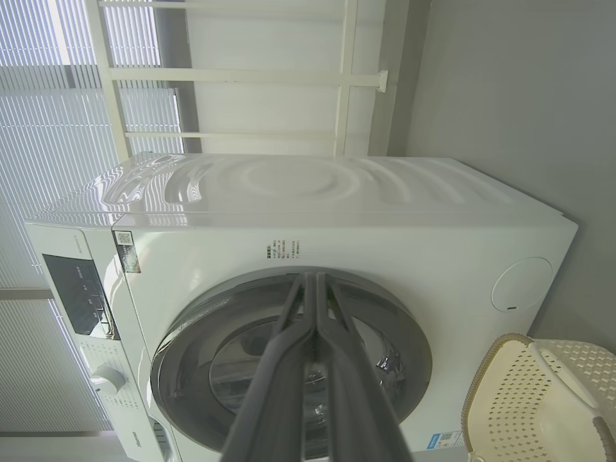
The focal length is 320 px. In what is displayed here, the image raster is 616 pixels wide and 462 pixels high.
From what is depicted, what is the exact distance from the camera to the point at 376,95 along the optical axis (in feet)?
3.686

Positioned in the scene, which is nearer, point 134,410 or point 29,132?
point 134,410

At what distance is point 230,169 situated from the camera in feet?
2.045

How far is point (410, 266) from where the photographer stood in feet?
1.530

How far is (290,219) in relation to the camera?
0.436 metres

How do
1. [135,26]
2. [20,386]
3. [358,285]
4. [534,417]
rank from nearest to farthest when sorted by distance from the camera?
[358,285], [534,417], [135,26], [20,386]

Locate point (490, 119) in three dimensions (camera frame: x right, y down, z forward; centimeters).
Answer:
(41.3, -25.3, 70.5)

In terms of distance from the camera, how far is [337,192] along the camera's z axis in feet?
1.744

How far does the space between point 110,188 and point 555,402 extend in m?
0.821

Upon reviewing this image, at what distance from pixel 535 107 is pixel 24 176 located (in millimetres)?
1649

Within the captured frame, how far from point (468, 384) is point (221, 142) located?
103.3cm

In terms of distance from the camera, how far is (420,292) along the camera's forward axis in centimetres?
48.9

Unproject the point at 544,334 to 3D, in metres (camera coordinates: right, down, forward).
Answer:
(0.422, 0.185, 0.552)

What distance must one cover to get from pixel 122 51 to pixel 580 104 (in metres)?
1.207

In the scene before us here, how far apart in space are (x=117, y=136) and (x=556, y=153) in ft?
3.961

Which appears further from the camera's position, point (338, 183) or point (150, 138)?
point (150, 138)

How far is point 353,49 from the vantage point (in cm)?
105.4

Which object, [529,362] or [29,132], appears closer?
[529,362]

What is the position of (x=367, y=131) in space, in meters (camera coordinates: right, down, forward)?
(0.225, -0.372, 1.181)

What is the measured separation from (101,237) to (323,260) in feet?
0.984

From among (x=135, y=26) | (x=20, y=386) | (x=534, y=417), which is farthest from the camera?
(x=20, y=386)

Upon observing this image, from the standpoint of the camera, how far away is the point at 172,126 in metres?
1.105

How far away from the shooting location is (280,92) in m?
1.095
